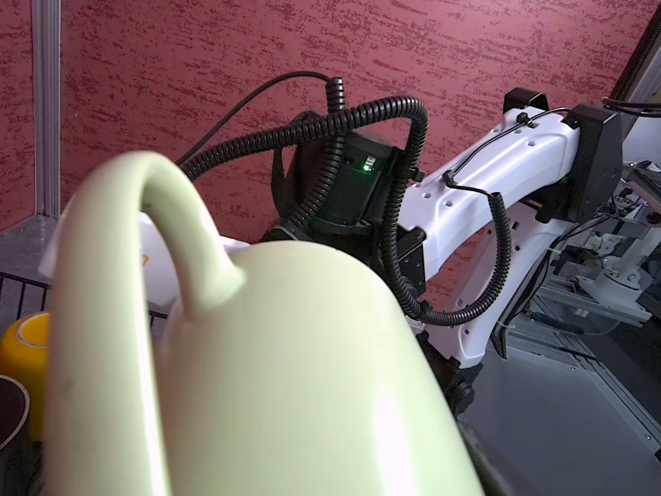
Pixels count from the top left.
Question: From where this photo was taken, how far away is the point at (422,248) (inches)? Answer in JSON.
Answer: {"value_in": 11}

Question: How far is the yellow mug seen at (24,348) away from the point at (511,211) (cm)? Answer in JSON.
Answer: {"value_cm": 49}

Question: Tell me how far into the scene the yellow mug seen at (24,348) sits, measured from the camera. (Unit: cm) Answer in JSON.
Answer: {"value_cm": 31}

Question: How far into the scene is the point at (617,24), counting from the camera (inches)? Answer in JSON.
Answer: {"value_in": 26}

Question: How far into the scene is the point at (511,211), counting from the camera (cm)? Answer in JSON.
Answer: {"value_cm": 41}

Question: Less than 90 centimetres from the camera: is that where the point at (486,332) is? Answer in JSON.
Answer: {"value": true}

